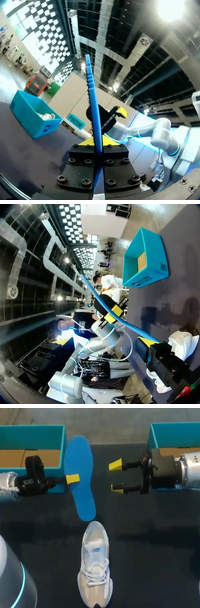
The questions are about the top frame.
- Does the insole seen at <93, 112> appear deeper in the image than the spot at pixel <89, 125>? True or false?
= False
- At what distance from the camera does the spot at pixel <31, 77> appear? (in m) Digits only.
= 2.67
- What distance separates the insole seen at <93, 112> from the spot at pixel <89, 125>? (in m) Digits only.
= 2.33
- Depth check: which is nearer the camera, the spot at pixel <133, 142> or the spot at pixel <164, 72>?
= spot at pixel <133, 142>
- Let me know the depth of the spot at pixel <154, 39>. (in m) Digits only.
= 3.01
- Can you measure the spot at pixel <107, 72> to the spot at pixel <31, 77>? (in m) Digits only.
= 6.07
